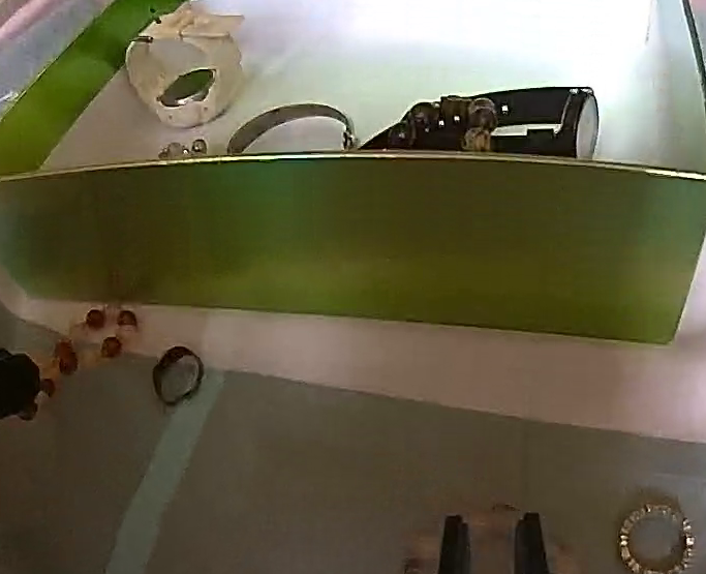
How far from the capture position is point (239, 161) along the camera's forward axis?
0.559 feet

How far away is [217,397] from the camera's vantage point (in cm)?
21.1

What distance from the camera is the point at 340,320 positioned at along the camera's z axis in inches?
8.61

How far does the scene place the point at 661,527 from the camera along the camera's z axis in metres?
0.15

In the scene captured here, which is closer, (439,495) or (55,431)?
(439,495)

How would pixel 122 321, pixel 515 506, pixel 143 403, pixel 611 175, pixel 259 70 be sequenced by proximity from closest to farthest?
pixel 611 175 → pixel 515 506 → pixel 143 403 → pixel 122 321 → pixel 259 70

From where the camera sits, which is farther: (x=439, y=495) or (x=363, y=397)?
(x=363, y=397)

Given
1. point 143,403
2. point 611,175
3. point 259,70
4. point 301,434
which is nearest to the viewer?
point 611,175

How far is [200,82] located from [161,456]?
0.20 meters

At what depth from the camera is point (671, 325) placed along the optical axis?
0.18 meters

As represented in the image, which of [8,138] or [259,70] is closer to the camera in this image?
[8,138]

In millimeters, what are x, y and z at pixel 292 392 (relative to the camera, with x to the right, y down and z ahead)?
(-20, 34, 206)

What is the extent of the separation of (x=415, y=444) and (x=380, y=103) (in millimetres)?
175

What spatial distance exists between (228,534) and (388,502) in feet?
0.17

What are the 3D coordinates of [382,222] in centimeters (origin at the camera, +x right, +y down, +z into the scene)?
(0.8, -1.8, 17.5)

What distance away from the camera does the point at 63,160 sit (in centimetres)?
28.4

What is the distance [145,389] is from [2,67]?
1.238ft

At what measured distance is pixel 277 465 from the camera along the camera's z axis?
0.19m

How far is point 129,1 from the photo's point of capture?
308 millimetres

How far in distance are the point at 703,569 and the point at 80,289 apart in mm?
247

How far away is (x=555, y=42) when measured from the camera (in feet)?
1.01

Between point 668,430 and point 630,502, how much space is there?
0.085 ft

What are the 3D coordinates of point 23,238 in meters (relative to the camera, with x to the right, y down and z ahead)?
(-0.133, -0.023, 0.230)
